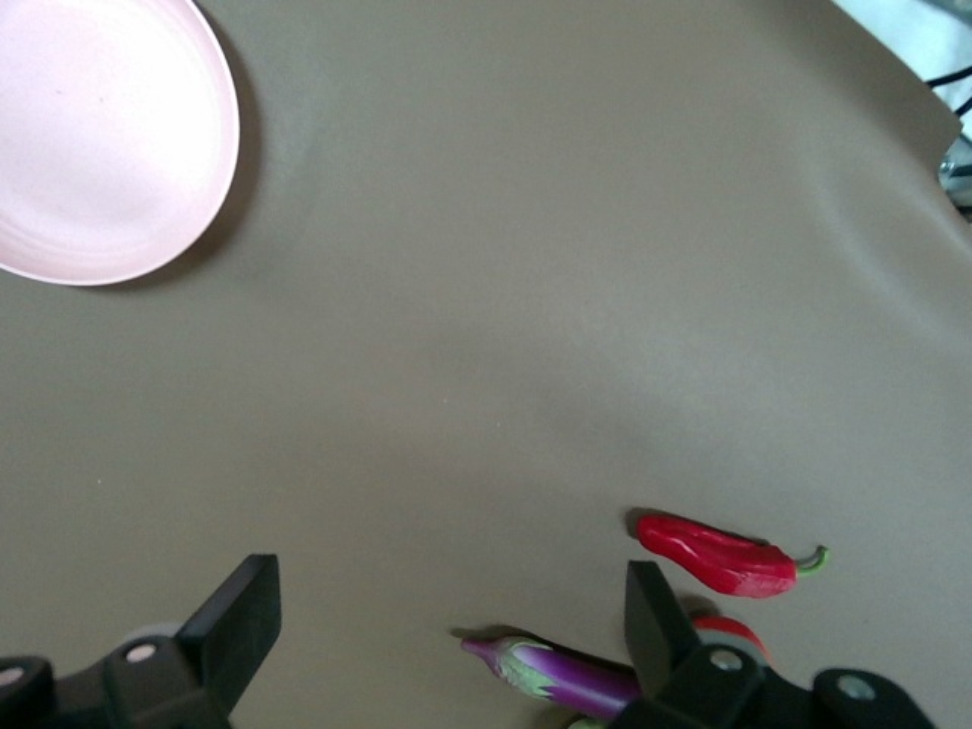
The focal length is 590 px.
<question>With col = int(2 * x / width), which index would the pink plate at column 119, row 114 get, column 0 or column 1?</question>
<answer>column 0</answer>
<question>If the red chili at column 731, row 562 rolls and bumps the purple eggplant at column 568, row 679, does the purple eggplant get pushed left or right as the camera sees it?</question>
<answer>left</answer>
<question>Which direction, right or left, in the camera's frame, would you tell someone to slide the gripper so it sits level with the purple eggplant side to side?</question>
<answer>right</answer>
